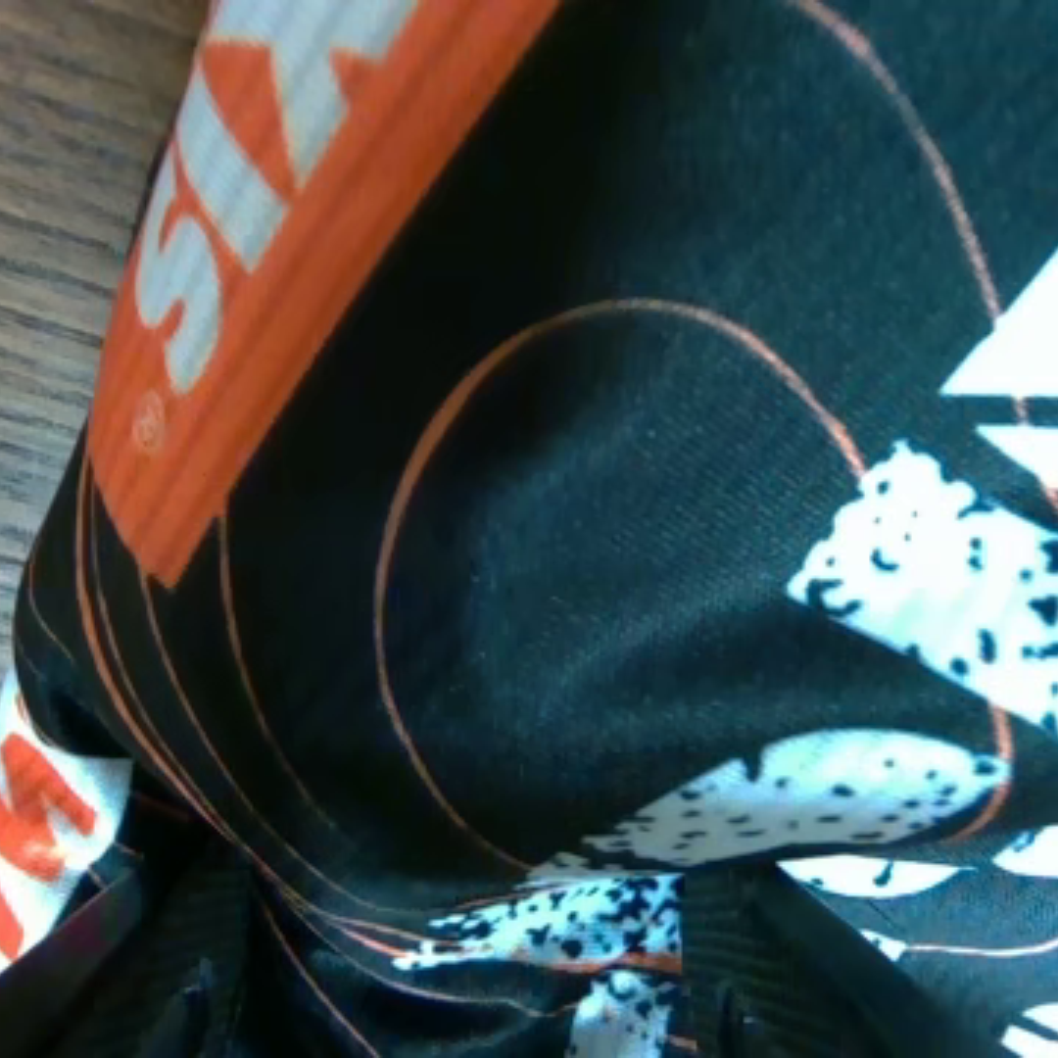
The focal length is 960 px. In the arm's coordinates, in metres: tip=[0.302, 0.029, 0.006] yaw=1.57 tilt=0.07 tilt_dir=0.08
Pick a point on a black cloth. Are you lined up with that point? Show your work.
Black cloth: at (648, 501)
Going straight down, the gripper lands at: (463, 869)
Gap right in the picture ≈ 0.012 m
Gap up in the picture ≈ 0.050 m
Picture right, in the arm's axes = (cos(yaw), sin(yaw)) = (cos(1.57), sin(1.57)) = (0.001, 1.000)
Picture up, in the arm's axes = (-sin(yaw), cos(yaw)) = (-1.000, 0.001)
Move = gap right · picture right + gap up · picture up = 0.012 · (0.001, 1.000) + 0.050 · (-1.000, 0.001) = (-0.050, 0.012) m
New position = tip + move = (0.302, 0.029) + (-0.050, 0.012) = (0.252, 0.041) m
Distance to move = √((-0.050)² + 0.012²) = 0.051 m
Lined up (within 0.02 m)? 0.051 ≥ 0.02, so no
